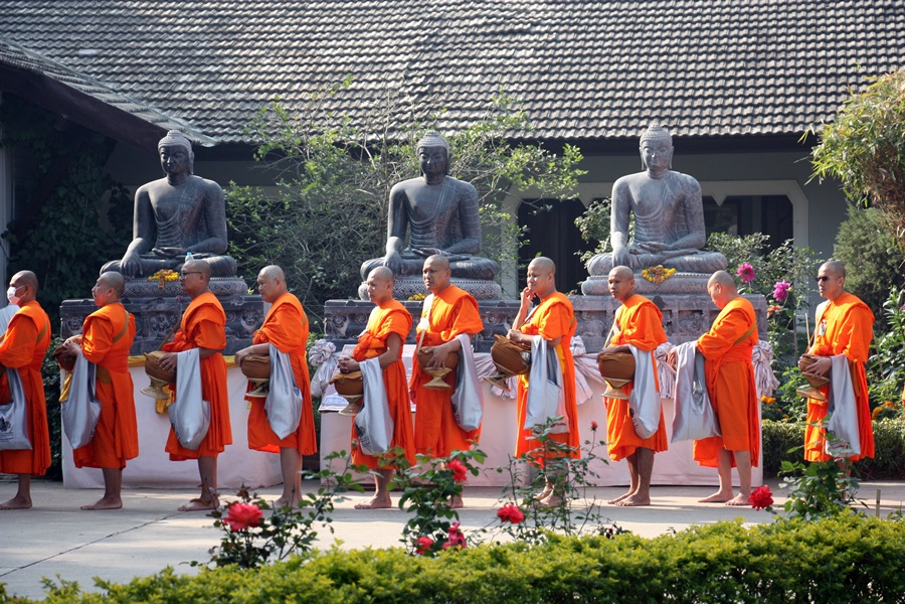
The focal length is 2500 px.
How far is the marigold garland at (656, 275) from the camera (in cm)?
1948.4
